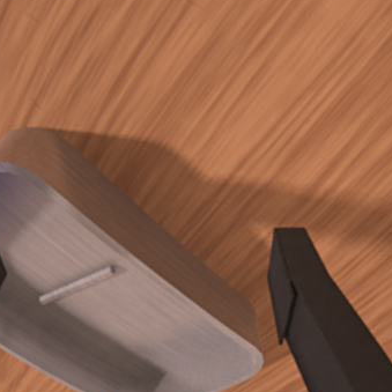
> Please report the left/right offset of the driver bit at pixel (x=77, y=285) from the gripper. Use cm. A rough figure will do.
Left: 4 cm
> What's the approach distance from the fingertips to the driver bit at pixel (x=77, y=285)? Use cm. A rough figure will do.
4 cm
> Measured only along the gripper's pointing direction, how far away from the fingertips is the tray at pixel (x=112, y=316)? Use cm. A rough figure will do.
4 cm
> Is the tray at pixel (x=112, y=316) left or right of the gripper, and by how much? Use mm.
Left: 25 mm
